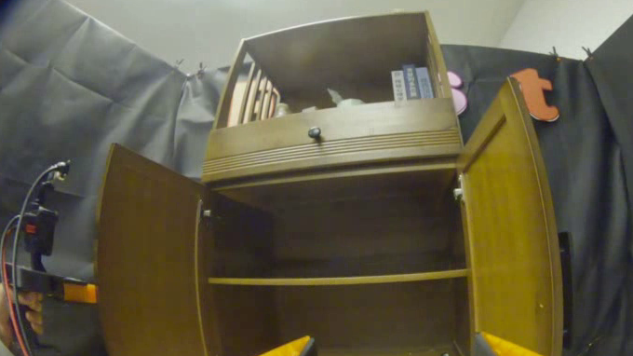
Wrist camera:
The surface at (517, 129) from the surface at (552, 305), distance? Measure in cm. Number only. Answer: 20.1
What depth would a depth sensor at the camera report for the surface at (627, 102)? Measure in cm. Number only. Answer: 65.5
Along the viewing direction, how far away is the surface at (240, 333)? Measure in cm. Number only. Answer: 62.4
How much more remote from the camera is the surface at (173, 198) than the surface at (517, 129)? Measure in cm. Number only. Answer: 30.9
Which has the larger depth value, the surface at (552, 305) or the surface at (255, 292)? Answer: surface at (255, 292)
Along the viewing direction, how far away is the surface at (154, 250)? Measure in cm. Number only. Answer: 48.2
The surface at (154, 250) and the surface at (255, 292): distance? Measure in cm. Number only. Answer: 36.1
